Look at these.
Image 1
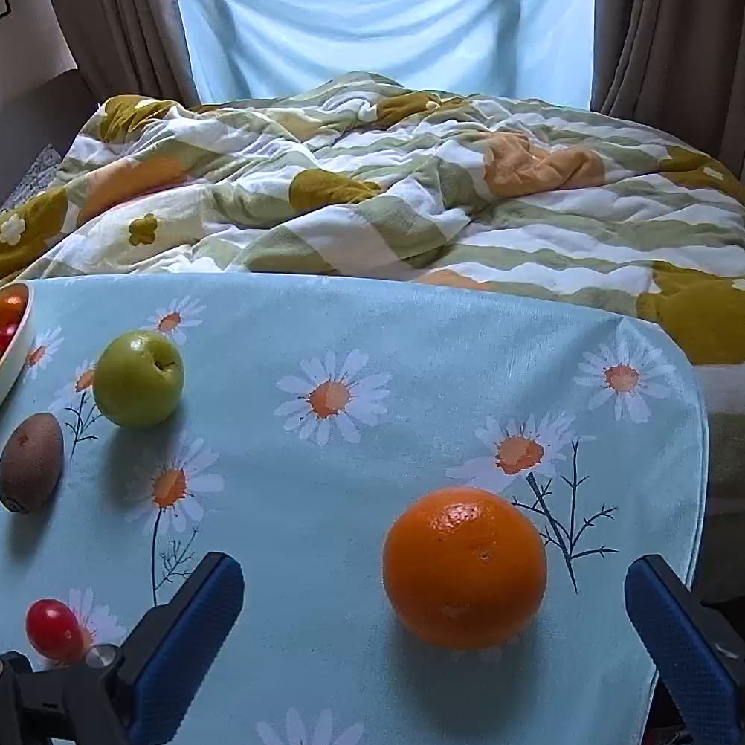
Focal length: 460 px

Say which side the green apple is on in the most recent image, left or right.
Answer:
left
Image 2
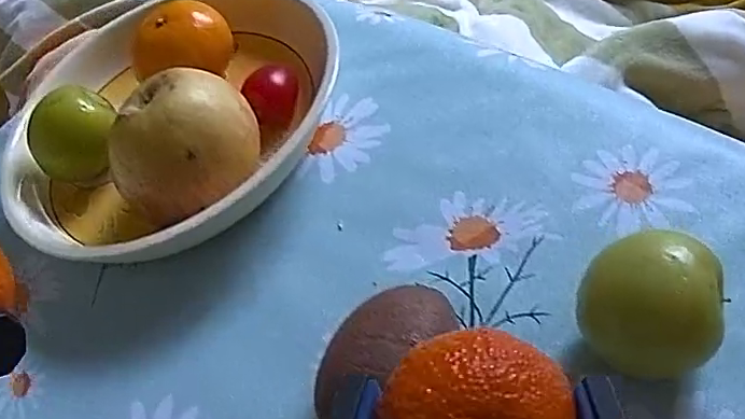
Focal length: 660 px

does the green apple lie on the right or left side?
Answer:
right
